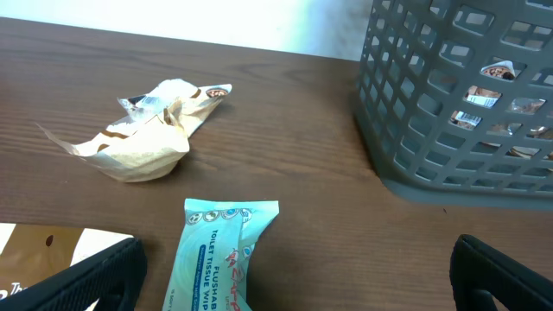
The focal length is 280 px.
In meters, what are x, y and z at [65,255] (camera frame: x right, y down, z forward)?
(-0.151, 0.071, 0.197)

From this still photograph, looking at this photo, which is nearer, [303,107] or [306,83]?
[303,107]

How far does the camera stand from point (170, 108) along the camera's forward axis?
12.07 inches

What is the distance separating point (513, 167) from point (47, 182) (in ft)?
1.47

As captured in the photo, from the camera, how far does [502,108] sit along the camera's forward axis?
205 mm

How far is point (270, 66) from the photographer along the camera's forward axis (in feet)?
1.70

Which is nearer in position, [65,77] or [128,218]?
[128,218]

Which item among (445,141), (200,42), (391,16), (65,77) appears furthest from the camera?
(200,42)

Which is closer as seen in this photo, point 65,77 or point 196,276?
point 196,276

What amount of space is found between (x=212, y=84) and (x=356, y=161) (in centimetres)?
25.4

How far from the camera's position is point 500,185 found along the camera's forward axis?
282 millimetres

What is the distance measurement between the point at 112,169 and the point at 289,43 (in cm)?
43.5

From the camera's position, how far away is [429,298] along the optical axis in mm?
234

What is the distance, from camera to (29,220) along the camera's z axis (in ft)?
0.78

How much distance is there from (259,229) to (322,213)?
3.39 inches

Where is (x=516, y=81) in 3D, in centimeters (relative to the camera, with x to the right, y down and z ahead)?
(16.1, -5.0, 18.8)

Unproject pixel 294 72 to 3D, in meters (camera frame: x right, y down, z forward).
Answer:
(0.029, -0.154, 0.515)

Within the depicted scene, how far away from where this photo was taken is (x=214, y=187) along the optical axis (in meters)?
0.29

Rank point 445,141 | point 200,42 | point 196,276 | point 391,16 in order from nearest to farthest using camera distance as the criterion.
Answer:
point 196,276, point 445,141, point 391,16, point 200,42

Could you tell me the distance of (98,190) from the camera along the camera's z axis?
0.27 metres

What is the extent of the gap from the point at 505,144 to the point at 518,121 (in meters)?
0.03

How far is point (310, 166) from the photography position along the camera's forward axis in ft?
1.10

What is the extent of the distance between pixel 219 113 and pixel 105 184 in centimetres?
16.8
